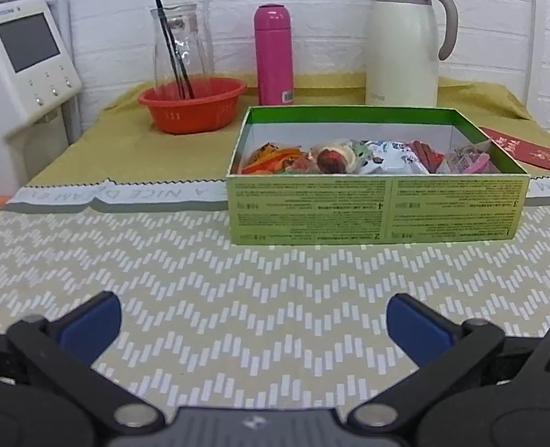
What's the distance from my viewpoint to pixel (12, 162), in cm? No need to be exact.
~60cm
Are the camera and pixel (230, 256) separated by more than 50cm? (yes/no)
No
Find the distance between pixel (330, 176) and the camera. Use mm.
~331mm
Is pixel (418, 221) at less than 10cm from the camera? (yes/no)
No
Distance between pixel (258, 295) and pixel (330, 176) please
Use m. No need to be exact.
~0.11m
